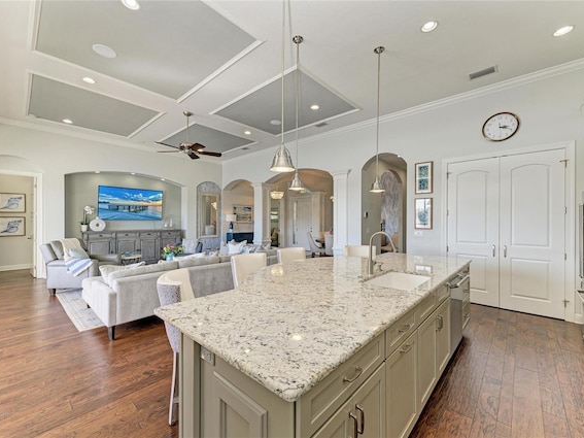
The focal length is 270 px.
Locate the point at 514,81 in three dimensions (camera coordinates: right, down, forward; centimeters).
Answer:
(309, -190, 379)

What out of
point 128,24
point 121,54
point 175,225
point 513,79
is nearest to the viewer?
point 128,24

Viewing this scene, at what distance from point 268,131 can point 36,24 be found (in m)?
3.88

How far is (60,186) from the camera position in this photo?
234 inches

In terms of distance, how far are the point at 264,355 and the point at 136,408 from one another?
1.69 m

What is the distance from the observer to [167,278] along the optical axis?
175 centimetres

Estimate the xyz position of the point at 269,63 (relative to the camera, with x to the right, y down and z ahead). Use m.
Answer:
(-0.29, -1.93, 3.36)

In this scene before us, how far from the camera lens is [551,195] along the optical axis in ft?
11.9

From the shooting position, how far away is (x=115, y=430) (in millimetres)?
1748

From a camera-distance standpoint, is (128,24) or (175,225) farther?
(175,225)

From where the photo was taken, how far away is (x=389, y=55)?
10.6 feet

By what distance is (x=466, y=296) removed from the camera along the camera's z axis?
295 centimetres

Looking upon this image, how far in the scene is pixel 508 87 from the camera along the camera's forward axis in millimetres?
3865

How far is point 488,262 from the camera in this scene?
408cm

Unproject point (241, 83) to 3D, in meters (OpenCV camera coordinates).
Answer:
(-0.73, -1.94, 3.88)

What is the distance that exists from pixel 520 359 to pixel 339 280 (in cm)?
207

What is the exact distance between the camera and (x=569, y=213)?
11.4 feet

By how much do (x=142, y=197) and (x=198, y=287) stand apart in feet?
18.3

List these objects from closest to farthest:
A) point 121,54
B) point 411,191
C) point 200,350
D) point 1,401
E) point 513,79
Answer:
point 200,350 → point 1,401 → point 121,54 → point 513,79 → point 411,191

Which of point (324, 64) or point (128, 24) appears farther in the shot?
point (324, 64)

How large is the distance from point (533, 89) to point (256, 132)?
4.67m

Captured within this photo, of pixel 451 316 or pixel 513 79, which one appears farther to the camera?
pixel 513 79

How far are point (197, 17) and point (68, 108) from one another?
382cm
